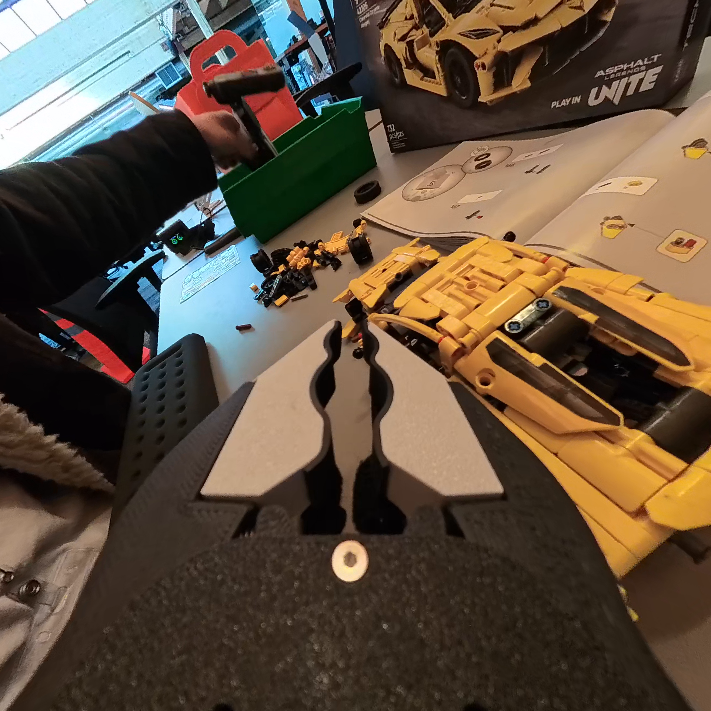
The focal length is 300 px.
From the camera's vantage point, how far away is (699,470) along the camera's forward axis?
3.46 inches

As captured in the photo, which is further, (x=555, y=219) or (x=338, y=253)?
(x=338, y=253)

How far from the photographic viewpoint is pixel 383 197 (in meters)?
0.452

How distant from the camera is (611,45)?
0.284 meters

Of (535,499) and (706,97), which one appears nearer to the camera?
(535,499)

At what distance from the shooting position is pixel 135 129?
1.433 ft

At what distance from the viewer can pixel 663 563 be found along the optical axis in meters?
0.113

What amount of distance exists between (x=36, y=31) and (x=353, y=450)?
723.7 cm

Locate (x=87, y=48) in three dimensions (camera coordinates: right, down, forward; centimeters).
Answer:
(-385.4, -440.7, 428.5)

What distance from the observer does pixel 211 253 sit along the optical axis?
675 millimetres

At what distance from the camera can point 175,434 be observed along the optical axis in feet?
0.859

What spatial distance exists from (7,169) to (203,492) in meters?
0.539

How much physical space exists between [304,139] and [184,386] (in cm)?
42.9

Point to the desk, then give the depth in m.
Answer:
(215, 307), 0.465 m

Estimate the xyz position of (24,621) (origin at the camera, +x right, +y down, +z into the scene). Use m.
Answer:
(-0.200, 0.161, 0.181)

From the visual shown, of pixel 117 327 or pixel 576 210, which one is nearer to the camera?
pixel 576 210

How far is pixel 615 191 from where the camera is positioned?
0.202 metres

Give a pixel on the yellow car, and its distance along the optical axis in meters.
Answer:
[519,338], 0.132 meters

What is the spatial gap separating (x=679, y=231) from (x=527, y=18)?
0.311 m
